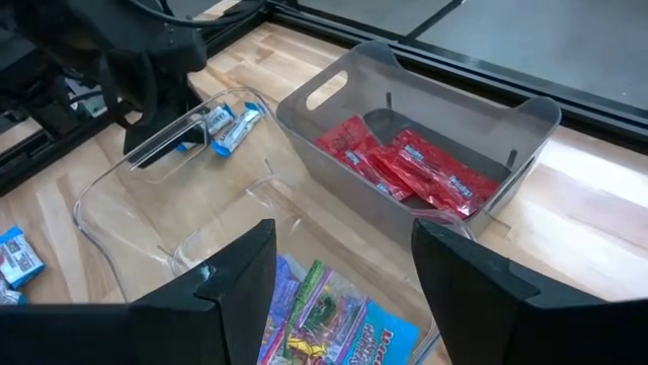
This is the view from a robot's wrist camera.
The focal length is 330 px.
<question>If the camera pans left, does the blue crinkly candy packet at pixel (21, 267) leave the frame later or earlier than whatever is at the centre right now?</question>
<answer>later</answer>
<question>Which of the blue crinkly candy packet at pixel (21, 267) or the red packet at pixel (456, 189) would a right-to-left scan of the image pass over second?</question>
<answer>the blue crinkly candy packet</answer>
